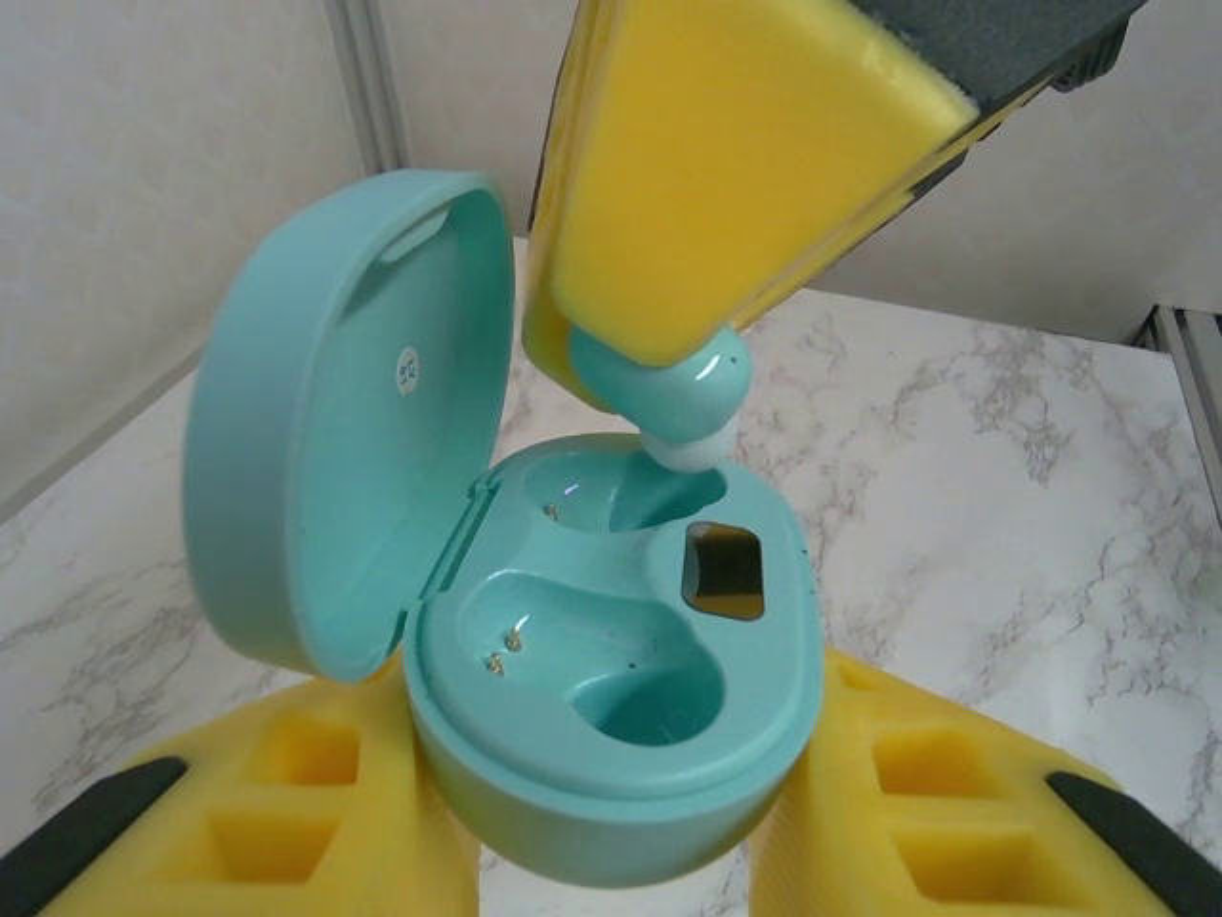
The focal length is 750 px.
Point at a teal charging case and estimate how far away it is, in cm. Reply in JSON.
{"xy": [600, 612], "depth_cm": 7.6}
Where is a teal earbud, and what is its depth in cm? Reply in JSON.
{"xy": [684, 405], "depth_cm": 8.2}
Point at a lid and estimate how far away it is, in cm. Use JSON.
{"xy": [354, 371], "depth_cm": 7.0}
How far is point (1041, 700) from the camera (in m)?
0.369
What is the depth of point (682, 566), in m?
0.082
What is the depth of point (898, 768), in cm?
7.0
